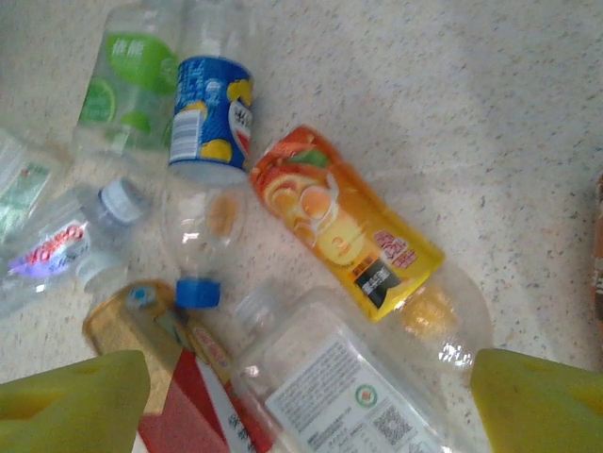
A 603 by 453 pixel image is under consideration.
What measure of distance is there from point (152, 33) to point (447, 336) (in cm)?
29.3

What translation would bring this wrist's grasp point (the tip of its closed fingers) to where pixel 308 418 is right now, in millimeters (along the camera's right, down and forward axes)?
(2, 74, 118)

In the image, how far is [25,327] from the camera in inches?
12.27

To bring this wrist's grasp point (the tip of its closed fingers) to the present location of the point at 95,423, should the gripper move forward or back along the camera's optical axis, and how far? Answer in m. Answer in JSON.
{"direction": "back", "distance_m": 0.022}

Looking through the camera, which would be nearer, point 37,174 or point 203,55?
point 203,55

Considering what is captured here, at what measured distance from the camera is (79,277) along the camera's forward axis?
26.2cm

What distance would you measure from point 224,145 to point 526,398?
222 mm

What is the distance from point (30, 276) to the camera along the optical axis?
0.887ft

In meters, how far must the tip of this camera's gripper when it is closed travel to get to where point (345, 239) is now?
0.130

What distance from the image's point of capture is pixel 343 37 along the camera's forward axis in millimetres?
302

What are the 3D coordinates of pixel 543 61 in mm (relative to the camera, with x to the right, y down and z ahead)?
(177, -124, 268)

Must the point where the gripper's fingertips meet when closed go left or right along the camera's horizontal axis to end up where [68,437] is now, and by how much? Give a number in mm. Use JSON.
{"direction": "left", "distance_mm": 42}

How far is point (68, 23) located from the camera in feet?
1.184

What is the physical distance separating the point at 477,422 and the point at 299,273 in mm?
155

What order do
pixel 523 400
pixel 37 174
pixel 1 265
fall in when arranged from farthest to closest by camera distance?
pixel 37 174 → pixel 1 265 → pixel 523 400

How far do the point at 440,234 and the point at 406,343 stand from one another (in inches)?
3.48

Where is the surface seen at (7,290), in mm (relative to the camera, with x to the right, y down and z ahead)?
(-242, 49, 298)

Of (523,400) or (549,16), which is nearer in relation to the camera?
(523,400)

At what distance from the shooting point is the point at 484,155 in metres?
0.266

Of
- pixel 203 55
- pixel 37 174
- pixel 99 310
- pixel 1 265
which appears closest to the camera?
pixel 99 310

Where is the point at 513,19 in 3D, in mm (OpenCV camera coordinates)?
(161, -160, 277)

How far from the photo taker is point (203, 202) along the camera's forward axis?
0.255 metres

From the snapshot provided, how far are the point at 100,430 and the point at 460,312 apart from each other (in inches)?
7.26

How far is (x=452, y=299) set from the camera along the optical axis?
0.206 m

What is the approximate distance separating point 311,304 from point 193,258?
89 millimetres

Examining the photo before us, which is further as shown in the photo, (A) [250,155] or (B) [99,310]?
(A) [250,155]

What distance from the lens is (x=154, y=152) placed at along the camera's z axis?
289 millimetres
